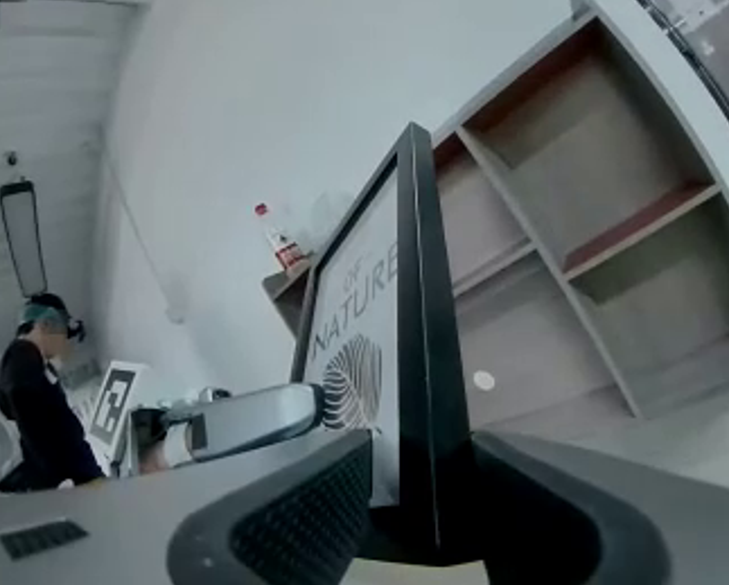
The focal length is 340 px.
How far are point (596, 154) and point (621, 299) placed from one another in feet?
0.863

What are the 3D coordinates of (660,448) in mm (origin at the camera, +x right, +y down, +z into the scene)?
(426, 242, 371)

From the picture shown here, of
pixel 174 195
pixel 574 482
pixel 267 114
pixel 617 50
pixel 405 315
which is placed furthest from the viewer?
pixel 174 195

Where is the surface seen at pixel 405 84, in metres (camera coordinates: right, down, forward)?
(0.073, -0.416, 0.610)

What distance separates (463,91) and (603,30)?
0.273 m

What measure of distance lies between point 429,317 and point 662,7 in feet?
12.031

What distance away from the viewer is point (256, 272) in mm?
1091

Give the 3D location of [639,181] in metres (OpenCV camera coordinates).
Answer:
(0.444, -0.178, 0.429)

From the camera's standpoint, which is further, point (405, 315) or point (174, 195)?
point (174, 195)

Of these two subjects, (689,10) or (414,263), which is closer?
(414,263)

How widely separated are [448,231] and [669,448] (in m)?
0.551

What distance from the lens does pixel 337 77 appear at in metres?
0.697

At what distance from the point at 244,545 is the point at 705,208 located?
2.167 feet

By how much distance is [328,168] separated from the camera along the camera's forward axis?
0.791 m

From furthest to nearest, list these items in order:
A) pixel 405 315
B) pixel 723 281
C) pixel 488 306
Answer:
pixel 488 306, pixel 723 281, pixel 405 315

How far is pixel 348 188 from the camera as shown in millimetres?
773

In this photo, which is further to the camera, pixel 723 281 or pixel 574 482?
pixel 723 281

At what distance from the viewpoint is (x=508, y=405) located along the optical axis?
2.376ft

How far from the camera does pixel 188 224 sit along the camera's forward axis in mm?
1293

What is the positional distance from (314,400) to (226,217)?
1080 millimetres

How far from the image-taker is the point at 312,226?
0.875 m

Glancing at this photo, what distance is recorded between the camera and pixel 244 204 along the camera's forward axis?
1.027m

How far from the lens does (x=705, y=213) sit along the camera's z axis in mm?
375
